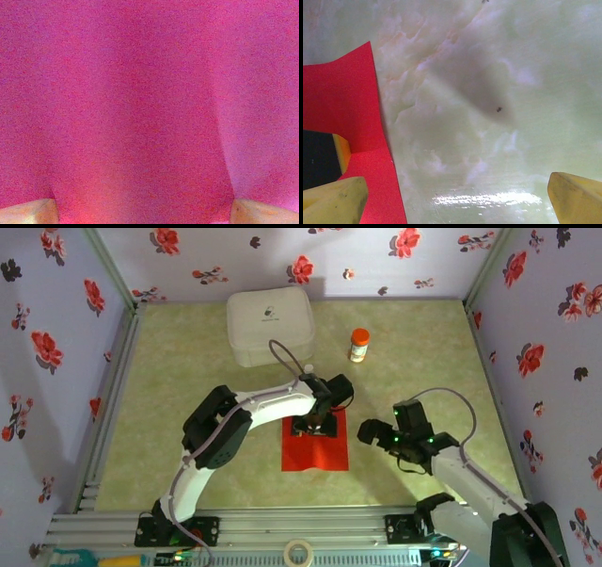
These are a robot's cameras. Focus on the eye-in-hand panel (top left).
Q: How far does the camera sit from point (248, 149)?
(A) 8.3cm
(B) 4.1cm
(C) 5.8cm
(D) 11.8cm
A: (A) 8.3cm
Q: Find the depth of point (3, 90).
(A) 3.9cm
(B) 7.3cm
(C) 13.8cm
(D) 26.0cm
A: (B) 7.3cm
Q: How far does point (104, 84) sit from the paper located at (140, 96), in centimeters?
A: 1.2cm
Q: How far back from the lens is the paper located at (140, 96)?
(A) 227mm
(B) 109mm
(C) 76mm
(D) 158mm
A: (C) 76mm
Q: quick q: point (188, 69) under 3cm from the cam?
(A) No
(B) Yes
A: (A) No
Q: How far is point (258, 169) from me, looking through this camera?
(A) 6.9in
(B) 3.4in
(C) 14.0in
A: (B) 3.4in
